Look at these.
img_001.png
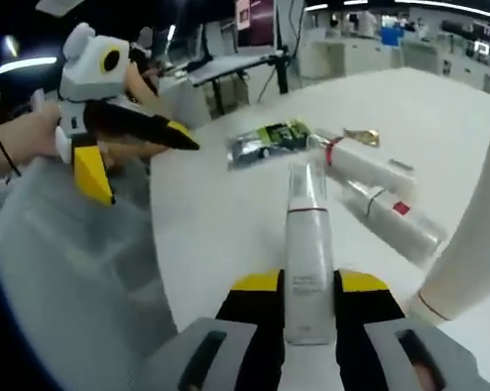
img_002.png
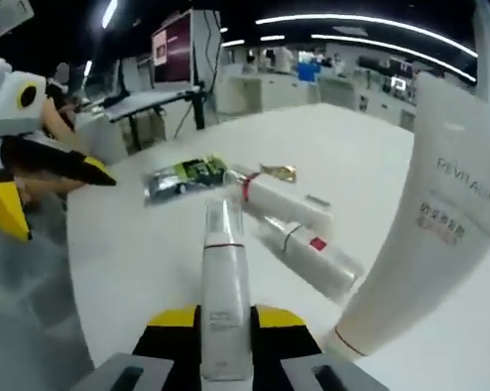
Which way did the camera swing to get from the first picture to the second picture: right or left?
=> right
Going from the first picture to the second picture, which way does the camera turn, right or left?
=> right
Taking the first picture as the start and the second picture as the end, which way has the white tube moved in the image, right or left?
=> left
